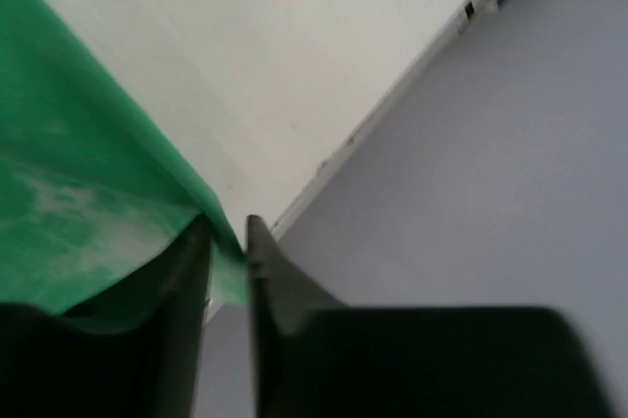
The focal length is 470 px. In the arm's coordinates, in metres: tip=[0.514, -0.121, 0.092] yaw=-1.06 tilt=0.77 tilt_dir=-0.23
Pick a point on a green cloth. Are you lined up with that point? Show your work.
Green cloth: at (22, 181)
Where the gripper would land if lowered straight down: (147, 167)
Gap right in the picture: about -0.050 m
Gap up in the picture: about 0.004 m
Picture right, in the arm's axes = (cos(yaw), sin(yaw)) = (cos(-1.06), sin(-1.06)) = (0.489, -0.872)
Picture up, in the arm's axes = (-sin(yaw), cos(yaw)) = (0.872, 0.489)
Move = gap right * picture right + gap up * picture up = -0.050 * (0.489, -0.872) + 0.004 * (0.872, 0.489) = (-0.021, 0.046) m
Goal = tip + move = (0.514, -0.121) + (-0.021, 0.046) = (0.493, -0.075) m
Distance to move = sqrt((-0.021)^2 + 0.046^2) = 0.051 m
Lined up (within 0.02 m)? 0.051 >= 0.02, so no
